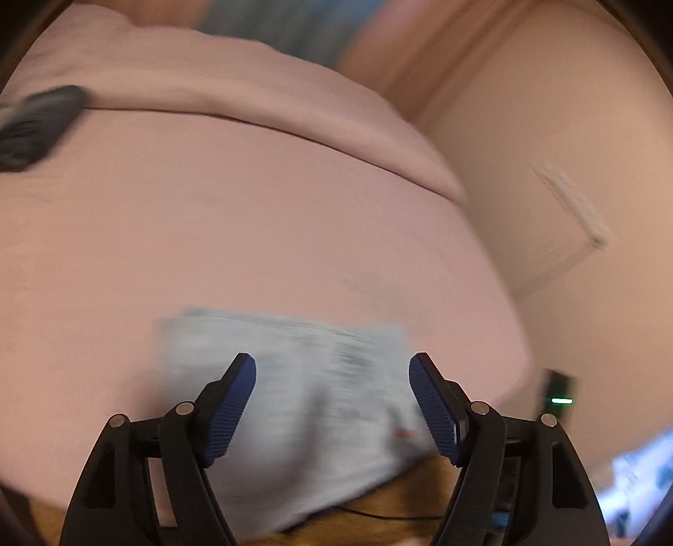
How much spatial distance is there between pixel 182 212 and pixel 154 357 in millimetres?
189

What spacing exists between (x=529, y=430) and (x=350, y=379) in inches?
8.85

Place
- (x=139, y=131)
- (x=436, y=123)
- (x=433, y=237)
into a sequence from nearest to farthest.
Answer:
(x=139, y=131) → (x=433, y=237) → (x=436, y=123)

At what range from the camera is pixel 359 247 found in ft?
1.363

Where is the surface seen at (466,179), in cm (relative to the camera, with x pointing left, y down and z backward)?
(-70.1, -57.6, -115.2)

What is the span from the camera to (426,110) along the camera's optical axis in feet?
4.072

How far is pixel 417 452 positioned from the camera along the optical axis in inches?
10.12

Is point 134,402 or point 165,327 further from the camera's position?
point 165,327

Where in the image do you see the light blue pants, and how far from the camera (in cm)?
(294, 378), 24.5 cm

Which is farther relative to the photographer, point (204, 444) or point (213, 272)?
point (213, 272)

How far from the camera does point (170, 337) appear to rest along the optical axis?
0.672ft

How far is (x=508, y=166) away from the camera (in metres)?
0.928

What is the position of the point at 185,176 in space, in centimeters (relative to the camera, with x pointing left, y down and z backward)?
(21.9, -16.9, -31.6)

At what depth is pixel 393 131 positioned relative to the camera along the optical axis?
2.223 feet

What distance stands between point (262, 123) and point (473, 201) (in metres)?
1.080

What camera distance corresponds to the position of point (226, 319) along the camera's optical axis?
0.778 feet

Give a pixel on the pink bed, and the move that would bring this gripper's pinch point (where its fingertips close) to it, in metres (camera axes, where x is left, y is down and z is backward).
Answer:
(252, 218), offset (0.111, -0.133, -0.208)

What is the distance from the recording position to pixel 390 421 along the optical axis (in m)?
0.266

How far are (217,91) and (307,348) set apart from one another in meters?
0.529
